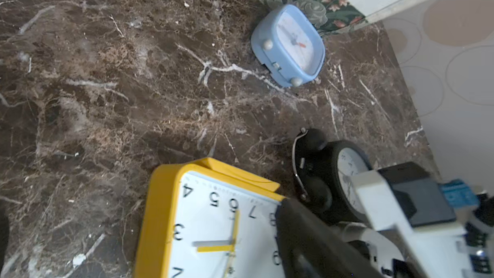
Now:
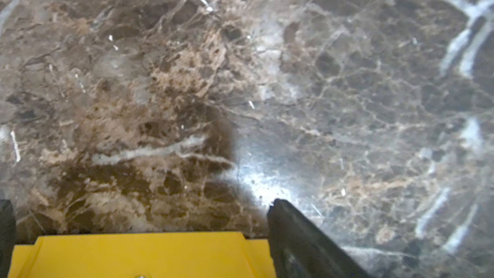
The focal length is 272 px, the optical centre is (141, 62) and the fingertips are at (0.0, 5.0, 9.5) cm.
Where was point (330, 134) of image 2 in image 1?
[164, 95]
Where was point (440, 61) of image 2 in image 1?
[197, 78]
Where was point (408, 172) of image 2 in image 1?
[192, 118]
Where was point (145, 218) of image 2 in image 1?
[85, 115]
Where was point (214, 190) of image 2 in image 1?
[118, 108]
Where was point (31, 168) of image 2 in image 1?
[34, 77]
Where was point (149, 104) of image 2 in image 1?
[95, 63]
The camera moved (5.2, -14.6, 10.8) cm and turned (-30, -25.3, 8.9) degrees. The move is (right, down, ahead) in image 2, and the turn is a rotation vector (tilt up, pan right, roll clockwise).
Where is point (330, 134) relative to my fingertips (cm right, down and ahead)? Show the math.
In image 1: (164, 95)
Lens distortion: small
Without the rotation = (164, 95) rotated by (30, 25.3, -8.9) degrees = (304, -80)
Shift in y = -80 − 134 = -214 px
Pixels from centre = -80 − 62 = -142 px
Depth = (focal length × move down − pixels from centre × move ahead) ÷ shift = (272 × (-14.6) − (-142) × 10.8) ÷ (-214) = (-3971.2 − (-1533.6)) ÷ (-214) = -2437.6 ÷ (-214) = 11.4 cm
Right of the camera = (x − centre x) × depth ÷ focal length = (330 − 141) × 11.4 ÷ 272 = 7.9 cm
Down from the camera = (y − centre y) × depth ÷ focal length = (134 − 62) × 11.4 ÷ 272 = 3.0 cm
From the fingertips = (right, down, depth) − fingertips = (7.9, 3.0, 11.4) − (0.0, 5.0, 9.5) = (7.9, -2.0, 1.9) cm
Would closing now pinch that exact spot? no
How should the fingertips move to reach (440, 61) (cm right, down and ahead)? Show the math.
In image 1: (197, 78)
Lens distortion: small
Without the rotation = (197, 78) rotated by (30, 25.3, -8.9) degrees = (358, -118)
Shift in y = -118 − 61 = -179 px
Pixels from centre = -118 − 62 = -180 px
Depth = (focal length × move down − pixels from centre × move ahead) ÷ shift = (272 × (-14.6) − (-180) × 10.8) ÷ (-179) = (-3971.2 − (-1944)) ÷ (-179) = -2027.2 ÷ (-179) = 11.3 cm
Right of the camera = (x − centre x) × depth ÷ focal length = (440 − 141) × 11.3 ÷ 272 = 12.4 cm
Down from the camera = (y − centre y) × depth ÷ focal length = (61 − 62) × 11.3 ÷ 272 = 0.0 cm
From the fingertips = (right, down, depth) − fingertips = (12.4, 0.0, 11.3) − (0.0, 5.0, 9.5) = (12.4, -5.0, 1.8) cm
Would closing now pinch that exact spot? no
